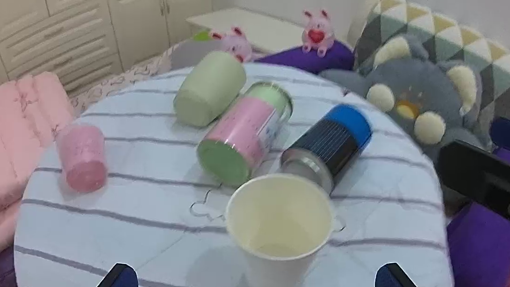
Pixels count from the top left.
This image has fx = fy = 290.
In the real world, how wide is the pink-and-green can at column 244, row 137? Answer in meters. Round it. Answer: 0.06
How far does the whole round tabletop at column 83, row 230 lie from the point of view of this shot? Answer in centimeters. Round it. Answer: 28
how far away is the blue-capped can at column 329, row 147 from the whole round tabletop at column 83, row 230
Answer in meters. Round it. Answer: 0.28
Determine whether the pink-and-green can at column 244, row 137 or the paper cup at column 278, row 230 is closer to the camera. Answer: paper cup
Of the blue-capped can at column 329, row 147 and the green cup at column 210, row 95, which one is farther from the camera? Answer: green cup
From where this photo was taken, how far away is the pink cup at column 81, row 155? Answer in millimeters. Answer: 290
